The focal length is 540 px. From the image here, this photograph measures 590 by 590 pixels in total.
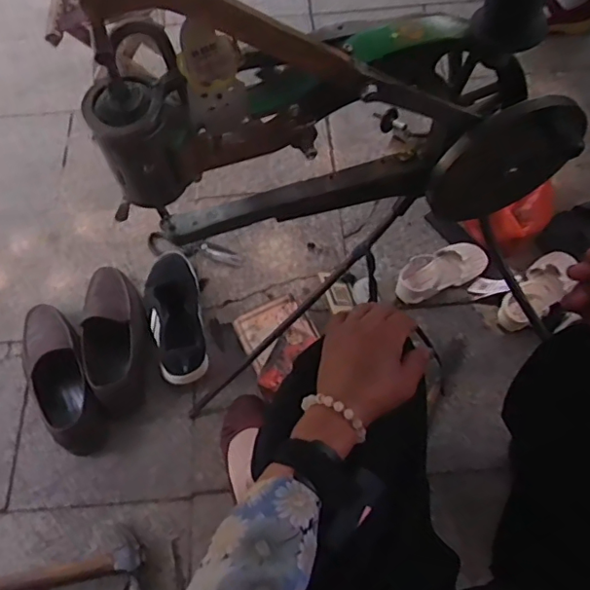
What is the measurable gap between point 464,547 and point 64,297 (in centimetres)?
80.0

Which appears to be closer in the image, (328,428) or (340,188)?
(328,428)

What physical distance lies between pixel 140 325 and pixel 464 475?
1.917ft

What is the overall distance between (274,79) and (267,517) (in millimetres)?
334

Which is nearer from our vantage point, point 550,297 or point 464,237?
point 550,297

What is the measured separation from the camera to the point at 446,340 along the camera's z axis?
90.9cm

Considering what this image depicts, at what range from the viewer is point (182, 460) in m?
0.88

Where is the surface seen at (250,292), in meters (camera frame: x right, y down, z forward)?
(-0.082, -0.004, 1.005)

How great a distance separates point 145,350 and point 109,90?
23.71 inches

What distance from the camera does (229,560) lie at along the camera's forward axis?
36.2 cm

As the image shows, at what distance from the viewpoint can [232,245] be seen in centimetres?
105.9

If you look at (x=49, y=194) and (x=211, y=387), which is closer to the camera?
(x=211, y=387)

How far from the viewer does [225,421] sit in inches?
34.90

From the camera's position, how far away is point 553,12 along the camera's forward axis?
1.03 m

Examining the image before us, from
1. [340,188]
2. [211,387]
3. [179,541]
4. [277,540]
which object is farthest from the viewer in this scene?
[211,387]

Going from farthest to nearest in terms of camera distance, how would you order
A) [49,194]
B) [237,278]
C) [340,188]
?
[49,194]
[237,278]
[340,188]

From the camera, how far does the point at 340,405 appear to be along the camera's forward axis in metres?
0.44

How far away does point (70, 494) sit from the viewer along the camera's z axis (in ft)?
2.83

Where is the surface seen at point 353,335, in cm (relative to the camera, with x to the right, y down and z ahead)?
(5.3, 3.6, 48.7)

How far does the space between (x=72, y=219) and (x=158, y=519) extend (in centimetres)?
63.2

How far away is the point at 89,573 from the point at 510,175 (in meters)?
0.79

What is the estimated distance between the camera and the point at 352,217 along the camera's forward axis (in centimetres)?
105.0

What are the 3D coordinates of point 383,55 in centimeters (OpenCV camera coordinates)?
(6.8, -18.5, 42.0)
